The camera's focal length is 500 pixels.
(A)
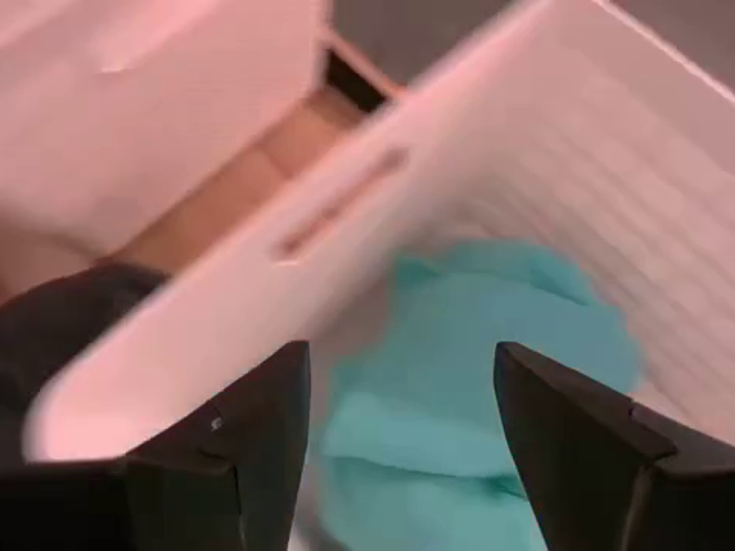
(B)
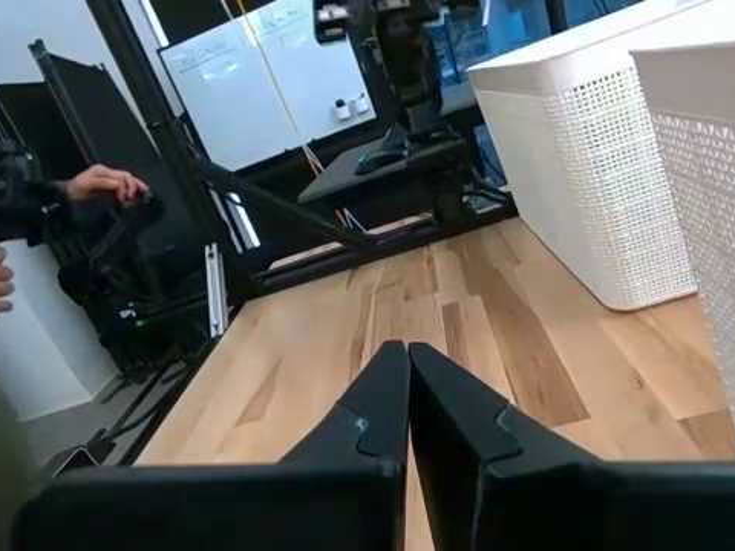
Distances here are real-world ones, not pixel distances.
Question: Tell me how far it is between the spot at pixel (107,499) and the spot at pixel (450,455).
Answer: Looks like 5.0 cm.

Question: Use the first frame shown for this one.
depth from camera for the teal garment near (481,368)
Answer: Around 28.8 cm.

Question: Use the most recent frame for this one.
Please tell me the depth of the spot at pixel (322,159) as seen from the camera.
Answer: Approximately 348.1 cm.

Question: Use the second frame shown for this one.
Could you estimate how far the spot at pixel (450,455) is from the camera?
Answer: The camera is 7.3 cm from the spot at pixel (450,455).

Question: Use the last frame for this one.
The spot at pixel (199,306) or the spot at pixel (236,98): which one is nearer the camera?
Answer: The spot at pixel (199,306) is closer to the camera.

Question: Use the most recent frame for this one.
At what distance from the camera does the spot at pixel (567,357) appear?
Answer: It's roughly 39.1 cm from the lens.

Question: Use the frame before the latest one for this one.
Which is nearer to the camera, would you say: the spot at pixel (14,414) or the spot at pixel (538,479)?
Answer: The nearer one is the spot at pixel (538,479).

